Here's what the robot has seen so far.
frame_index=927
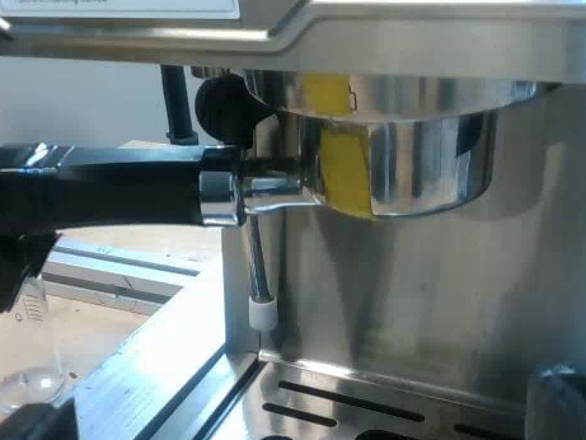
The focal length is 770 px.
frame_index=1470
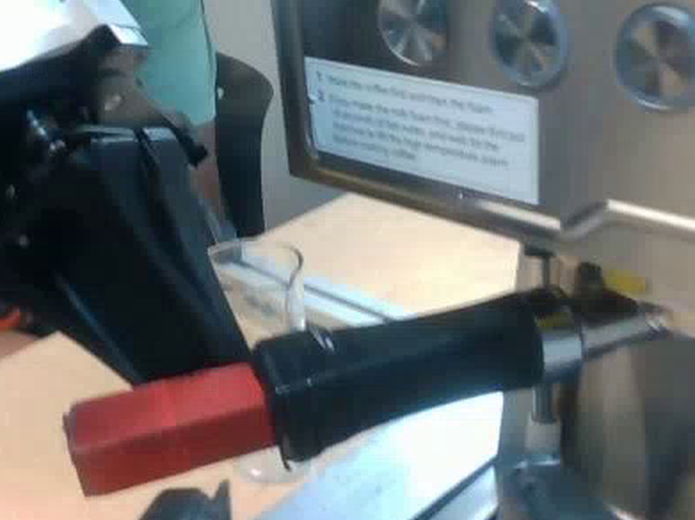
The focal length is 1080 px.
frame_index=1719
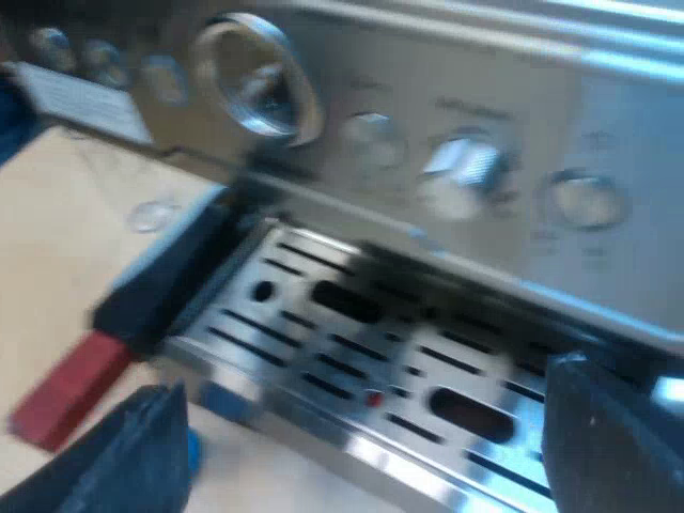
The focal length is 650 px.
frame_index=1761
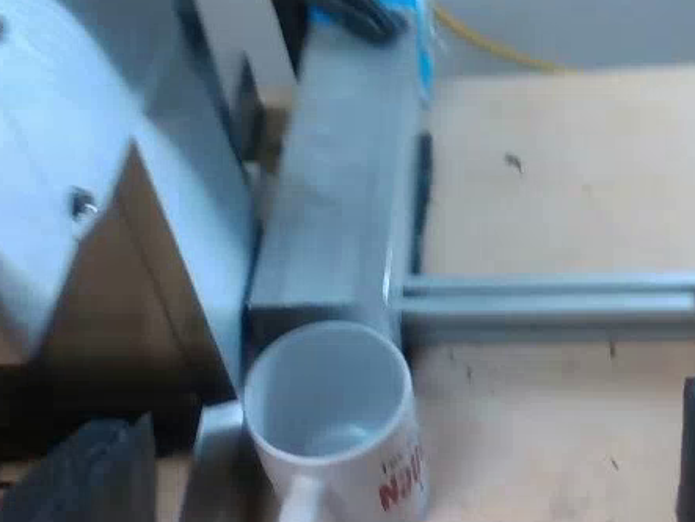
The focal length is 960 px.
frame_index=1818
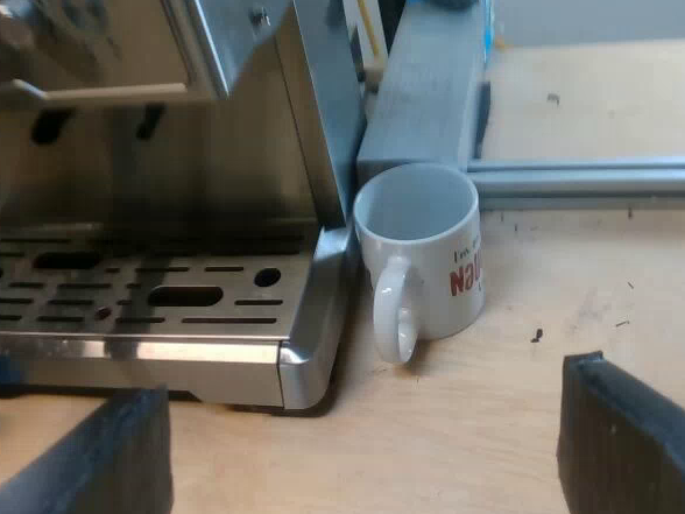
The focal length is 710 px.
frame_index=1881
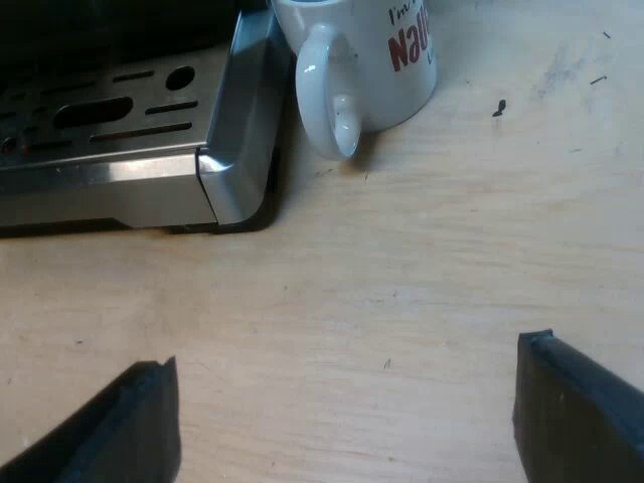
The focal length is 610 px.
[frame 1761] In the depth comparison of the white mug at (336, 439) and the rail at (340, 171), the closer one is the white mug.
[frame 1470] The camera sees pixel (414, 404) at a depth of 0.274 m.
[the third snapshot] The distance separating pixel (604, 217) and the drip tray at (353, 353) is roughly 0.258 m.
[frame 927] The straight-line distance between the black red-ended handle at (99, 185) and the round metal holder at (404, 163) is 0.095 m.
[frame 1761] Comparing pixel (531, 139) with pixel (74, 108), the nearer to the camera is pixel (74, 108).
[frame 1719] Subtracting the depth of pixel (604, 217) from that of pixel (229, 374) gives 0.248 m.
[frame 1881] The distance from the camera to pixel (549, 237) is 0.307 m.
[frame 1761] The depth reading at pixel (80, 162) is 0.359 m.
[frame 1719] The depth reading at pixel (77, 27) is 0.238 m.
